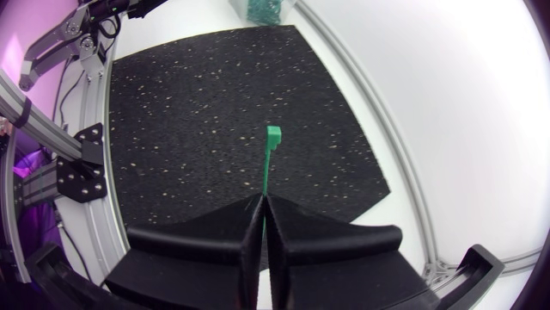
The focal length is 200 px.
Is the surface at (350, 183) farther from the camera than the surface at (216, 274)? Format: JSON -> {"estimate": true}
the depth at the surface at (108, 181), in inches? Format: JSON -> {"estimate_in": 10.9}
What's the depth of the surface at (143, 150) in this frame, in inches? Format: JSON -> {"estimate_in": 13.3}
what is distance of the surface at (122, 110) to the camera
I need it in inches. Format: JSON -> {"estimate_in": 13.9}
